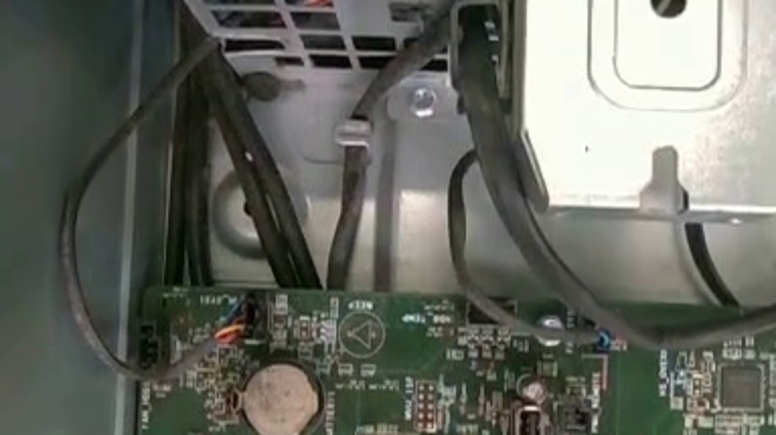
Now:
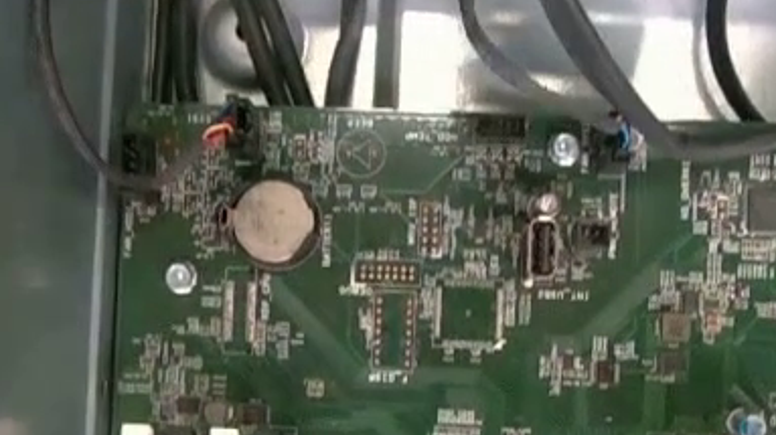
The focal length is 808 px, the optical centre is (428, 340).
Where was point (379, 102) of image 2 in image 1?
[378, 274]
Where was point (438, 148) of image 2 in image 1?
[433, 330]
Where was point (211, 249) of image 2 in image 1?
[223, 423]
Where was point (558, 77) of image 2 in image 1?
hidden
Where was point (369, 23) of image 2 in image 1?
[369, 197]
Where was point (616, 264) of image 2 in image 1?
out of view
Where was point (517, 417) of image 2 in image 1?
out of view
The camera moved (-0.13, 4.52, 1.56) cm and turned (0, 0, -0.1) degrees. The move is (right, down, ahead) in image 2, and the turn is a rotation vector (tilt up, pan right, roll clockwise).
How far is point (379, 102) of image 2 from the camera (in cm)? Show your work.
Match in image 1: (378, 274)
Lens distortion: small
Without the rotation = (378, 274) rotated by (0, 0, 0.1) degrees = (378, 274)
Disparity in y = 274 - 102 = 172 px
Pixels from centre = 274 - 340 = -66 px
Depth = (focal length · move down - pixels from centre · move ahead) / disparity = (808 · 4.52 - (-66) · 1.56) / 172 = (3652.16 - (-102.96)) / 172 = 3755.12 / 172 = 21.8 cm
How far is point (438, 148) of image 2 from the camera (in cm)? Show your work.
Match in image 1: (433, 330)
Lens distortion: small
Without the rotation = (433, 330) rotated by (0, 0, 0.1) degrees = (433, 330)
Disparity in y = 330 - 148 = 182 px
Pixels from centre = 330 - 340 = -10 px
Depth = (focal length · move down - pixels from centre · move ahead) / disparity = (808 · 4.52 - (-10) · 1.56) / 182 = (3652.16 - (-15.6)) / 182 = 3667.76 / 182 = 20.2 cm
